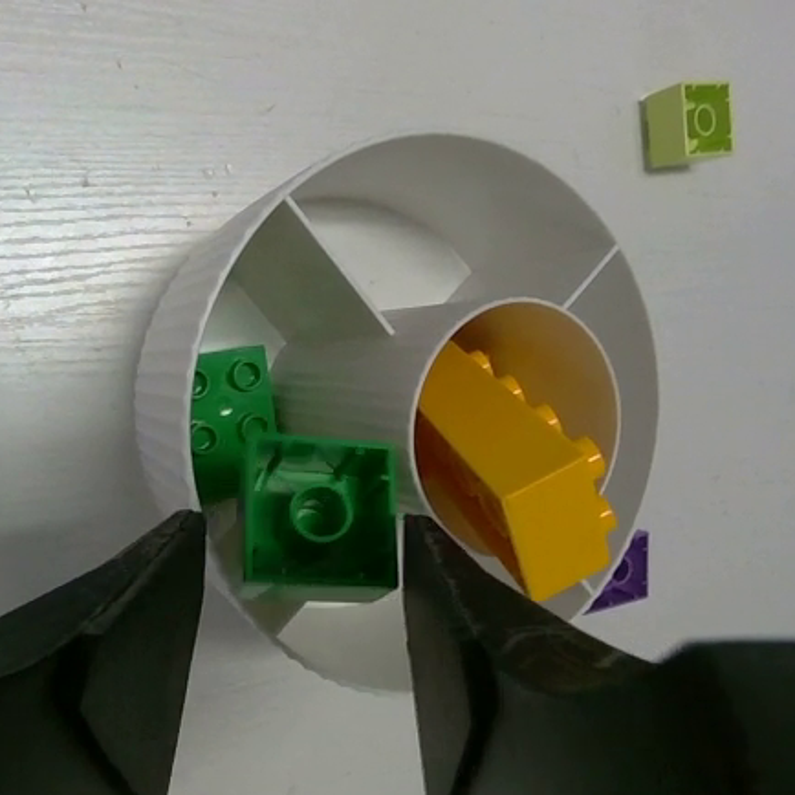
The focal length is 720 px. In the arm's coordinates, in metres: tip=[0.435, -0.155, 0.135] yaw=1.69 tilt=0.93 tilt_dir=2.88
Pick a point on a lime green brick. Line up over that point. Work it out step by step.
Lime green brick: pixel (689, 114)
Spot straight below the gripper: (301, 527)
Gap right in the picture ≈ 0.225 m
Gap up in the picture ≈ 0.158 m
Picture right, in the arm's axes = (cos(yaw), sin(yaw)) = (cos(1.69), sin(1.69)) = (-0.119, 0.993)
Picture up, in the arm's axes = (-sin(yaw), cos(yaw)) = (-0.993, -0.119)
Move = gap right * picture right + gap up * picture up = 0.225 * (-0.119, 0.993) + 0.158 * (-0.993, -0.119) = (-0.184, 0.205) m
New position = tip + move = (0.435, -0.155) + (-0.184, 0.205) = (0.251, 0.050) m
Distance to move = sqrt((-0.184)^2 + 0.205^2) = 0.275 m
Already lined up (within 0.02 m)? 0.275 >= 0.02, so no
